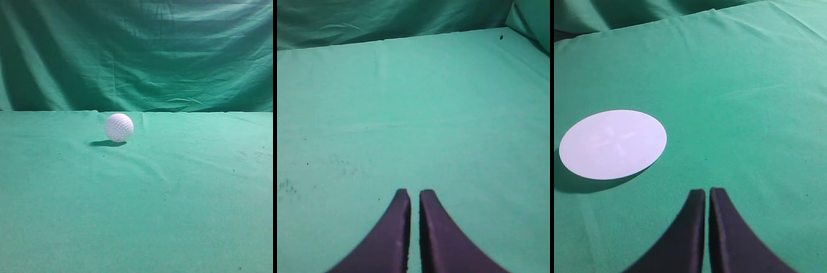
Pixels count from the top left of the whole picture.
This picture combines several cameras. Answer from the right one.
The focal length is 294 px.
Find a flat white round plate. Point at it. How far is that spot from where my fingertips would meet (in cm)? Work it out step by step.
Where the fingertips would meet: pixel (708, 211), depth ≈ 12.0 cm
Flat white round plate: pixel (613, 144), depth ≈ 34.1 cm
Forward = object depth − fingertip depth = 34.1 − 12.0 = 22.1 cm
Right of the fingertips ≈ -10.6 cm
Down from the fingertips ≈ -1.9 cm
Straight-line distance = √(forward² + right² + down²) = √(22.1² + (-10.6)² + (-1.9)²) = 24.6 cm
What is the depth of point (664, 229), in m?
0.258
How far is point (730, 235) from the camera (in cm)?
8.2
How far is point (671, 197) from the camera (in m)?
0.284
